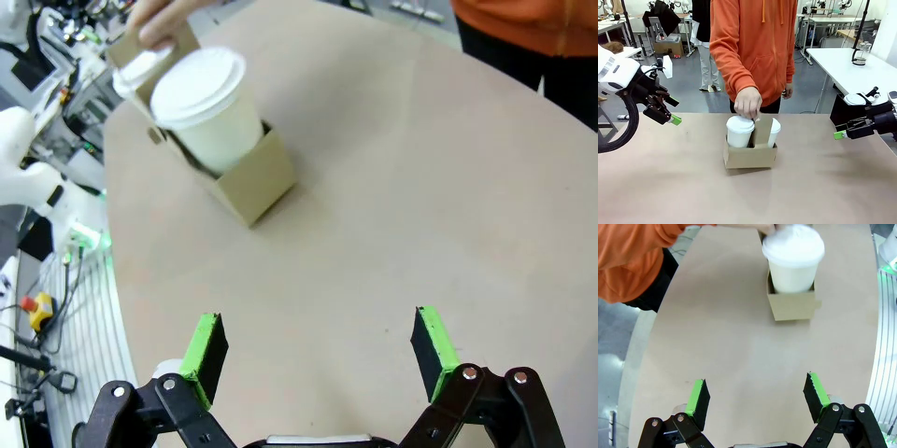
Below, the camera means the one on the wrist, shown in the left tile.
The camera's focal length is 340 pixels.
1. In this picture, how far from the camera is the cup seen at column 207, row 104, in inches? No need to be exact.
10 in
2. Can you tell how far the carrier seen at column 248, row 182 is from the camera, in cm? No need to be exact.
36 cm
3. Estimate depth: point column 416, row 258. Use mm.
300 mm
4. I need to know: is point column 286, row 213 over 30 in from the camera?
no
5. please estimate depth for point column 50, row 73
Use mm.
2073 mm
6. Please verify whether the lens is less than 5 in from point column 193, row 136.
no
